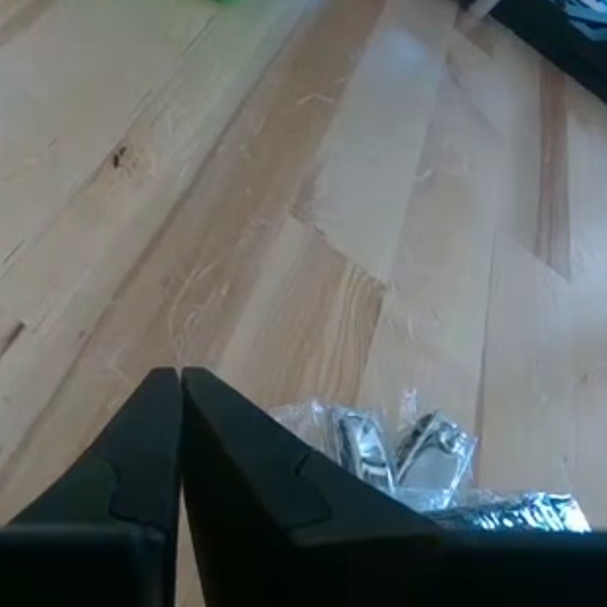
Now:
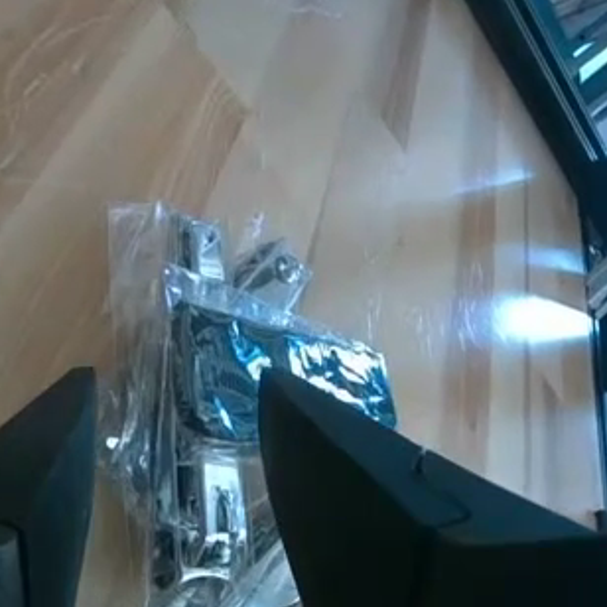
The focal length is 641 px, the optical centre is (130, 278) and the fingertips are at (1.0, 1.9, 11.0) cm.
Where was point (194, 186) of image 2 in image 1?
[344, 371]
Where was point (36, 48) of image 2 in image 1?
[188, 285]
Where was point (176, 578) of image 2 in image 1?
out of view
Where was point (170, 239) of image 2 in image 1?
[329, 433]
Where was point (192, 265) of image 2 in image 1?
[353, 457]
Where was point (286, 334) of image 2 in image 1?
[458, 512]
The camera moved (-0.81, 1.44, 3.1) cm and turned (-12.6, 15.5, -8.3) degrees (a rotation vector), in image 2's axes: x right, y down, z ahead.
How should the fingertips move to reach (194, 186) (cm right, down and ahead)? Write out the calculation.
In image 1: (344, 371)
Lens distortion: small
Corrected for the turn = (344, 371) rotated by (12.6, -15.5, 8.3) degrees = (157, 244)
Disparity in y = 244 - 186 = 58 px
Pixels from centre = 244 - 278 = -34 px
Depth = (focal length × move down - pixels from centre × move ahead) / disparity = (641 × 1.44 - (-34) × 3.1) / 58 = (923.04 - (-105.4)) / 58 = 1028.44 / 58 = 17.7 cm
Right of the camera = (x - centre x) × depth / focal length = (194 - 130) × 17.7 / 641 = 1.8 cm
Down from the camera = (y - centre y) × depth / focal length = (186 - 278) × 17.7 / 641 = -2.5 cm
From the fingertips = (right, down, depth) - fingertips = (1.8, -2.5, 17.7) - (1.0, 1.9, 11.0) = (0.8, -4.4, 6.7) cm
Between the fingers? no
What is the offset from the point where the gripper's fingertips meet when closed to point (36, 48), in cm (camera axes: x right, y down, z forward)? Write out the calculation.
In image 1: (188, 285)
Lens distortion: small
Corrected for the turn = (188, 285) rotated by (12.6, -15.5, 8.3) degrees = (21, 137)
Disparity in y = 137 - 48 = 89 px
Pixels from centre = 137 - 278 = -141 px
Depth = (focal length × move down - pixels from centre × move ahead) / disparity = (641 × 1.44 - (-141) × 3.1) / 89 = (923.04 - (-437.1)) / 89 = 1360.14 / 89 = 15.3 cm
Right of the camera = (x - centre x) × depth / focal length = (36 - 130) × 15.3 / 641 = -2.2 cm
Down from the camera = (y - centre y) × depth / focal length = (48 - 278) × 15.3 / 641 = -5.5 cm
From the fingertips = (right, down, depth) - fingertips = (-2.2, -5.5, 15.3) - (1.0, 1.9, 11.0) = (-3.2, -7.4, 4.3) cm
Between the fingers? no
